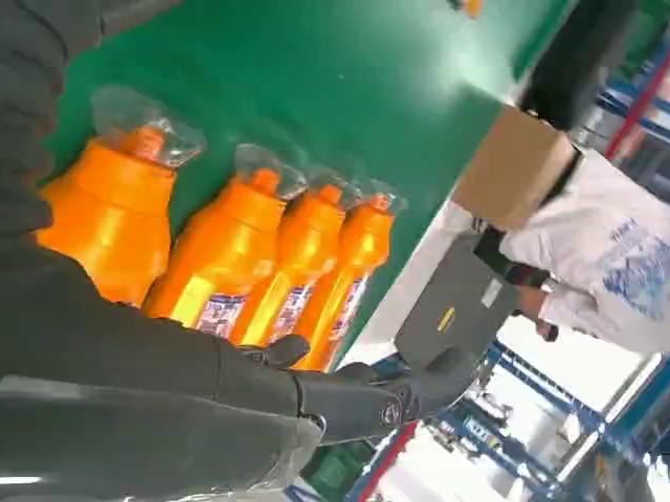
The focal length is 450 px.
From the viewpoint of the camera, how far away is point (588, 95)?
2.546 ft

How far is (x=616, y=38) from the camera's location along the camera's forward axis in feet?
2.466

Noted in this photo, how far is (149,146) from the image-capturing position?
0.252 m

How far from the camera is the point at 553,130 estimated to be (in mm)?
756

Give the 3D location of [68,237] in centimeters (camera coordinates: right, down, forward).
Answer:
(-13.7, -0.7, 24.0)

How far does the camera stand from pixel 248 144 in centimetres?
35.7

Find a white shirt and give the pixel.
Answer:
(650,263)

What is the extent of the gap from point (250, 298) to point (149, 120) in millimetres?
216

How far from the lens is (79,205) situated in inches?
9.51

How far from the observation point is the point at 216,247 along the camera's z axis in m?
0.338

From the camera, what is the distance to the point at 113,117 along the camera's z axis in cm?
25.2

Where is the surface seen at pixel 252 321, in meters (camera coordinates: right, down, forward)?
(-0.078, 0.068, 0.440)
